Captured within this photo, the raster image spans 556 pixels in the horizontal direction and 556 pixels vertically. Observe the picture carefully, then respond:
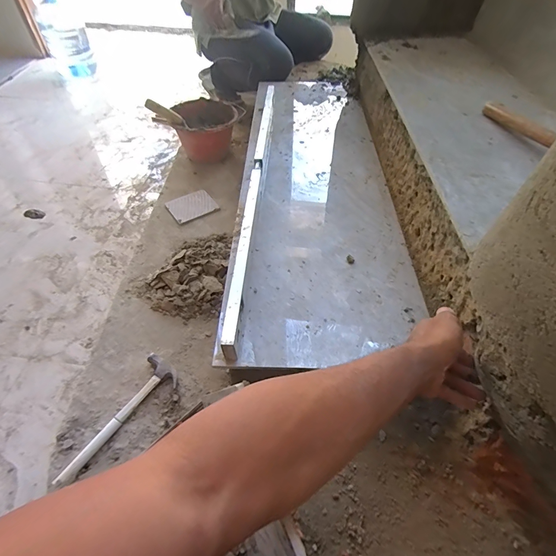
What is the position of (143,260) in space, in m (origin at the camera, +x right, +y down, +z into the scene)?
(-0.386, -0.051, 0.950)

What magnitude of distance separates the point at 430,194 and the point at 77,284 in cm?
106.7

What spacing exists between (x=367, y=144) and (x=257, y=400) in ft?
2.92

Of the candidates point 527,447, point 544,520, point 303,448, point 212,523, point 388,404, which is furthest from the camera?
point 544,520

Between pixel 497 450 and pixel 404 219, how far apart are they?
468mm

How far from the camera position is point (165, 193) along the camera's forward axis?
1.14m

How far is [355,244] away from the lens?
0.70 metres

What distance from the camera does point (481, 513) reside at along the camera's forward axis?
0.45 meters

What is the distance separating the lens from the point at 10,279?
3.581ft

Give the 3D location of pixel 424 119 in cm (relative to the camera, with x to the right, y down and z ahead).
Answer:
(30.5, -33.0, 69.2)

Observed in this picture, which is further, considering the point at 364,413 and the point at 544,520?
the point at 544,520

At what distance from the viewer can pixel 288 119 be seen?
1.07 meters

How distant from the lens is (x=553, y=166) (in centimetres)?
28.3

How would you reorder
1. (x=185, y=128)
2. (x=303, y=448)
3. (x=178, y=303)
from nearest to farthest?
(x=303, y=448)
(x=178, y=303)
(x=185, y=128)

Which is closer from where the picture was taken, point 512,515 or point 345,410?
point 345,410

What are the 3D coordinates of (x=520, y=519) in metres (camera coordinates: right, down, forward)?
(0.315, 0.314, 0.432)

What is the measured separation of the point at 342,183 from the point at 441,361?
582mm

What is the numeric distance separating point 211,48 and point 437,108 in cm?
106.3

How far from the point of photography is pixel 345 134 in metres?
1.00

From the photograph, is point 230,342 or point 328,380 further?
point 230,342

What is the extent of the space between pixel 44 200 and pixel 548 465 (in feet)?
5.48

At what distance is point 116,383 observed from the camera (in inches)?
28.17

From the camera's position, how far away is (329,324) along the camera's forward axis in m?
0.57
